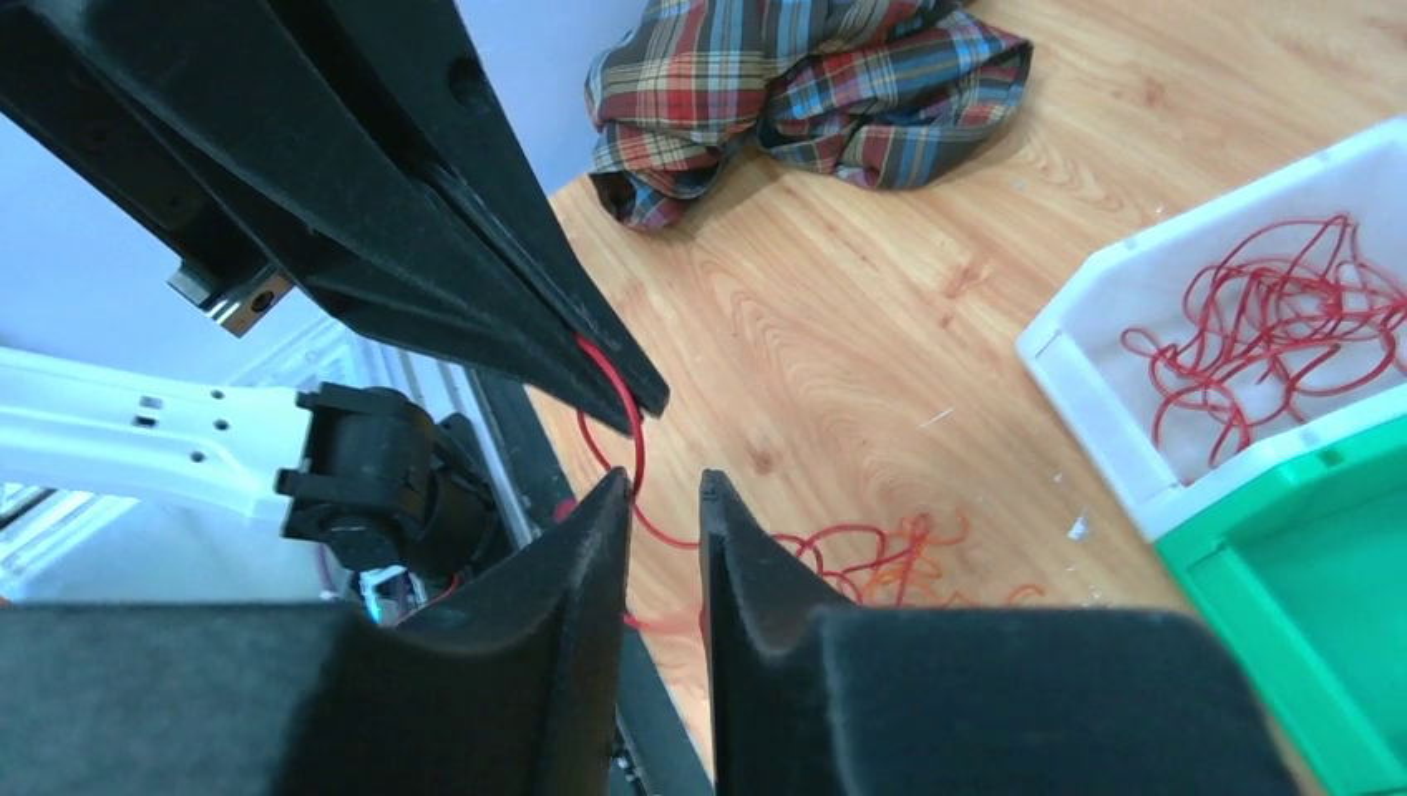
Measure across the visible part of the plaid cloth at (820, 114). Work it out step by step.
Real size ~ 28.4 cm
Endpoints: (591, 114), (1007, 114)
Size in the image = 1007 - 591 = 416 px
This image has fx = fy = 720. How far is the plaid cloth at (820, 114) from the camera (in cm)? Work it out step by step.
Distance from the camera = focal length * real size / size in the image = 720 * 28.4 / 416 = 49.2 cm
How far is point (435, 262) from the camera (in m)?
0.129
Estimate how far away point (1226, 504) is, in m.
0.284
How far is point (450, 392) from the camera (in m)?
0.566
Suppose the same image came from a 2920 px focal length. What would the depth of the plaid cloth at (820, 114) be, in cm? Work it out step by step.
Distance from the camera = focal length * real size / size in the image = 2920 * 28.4 / 416 = 199.3 cm
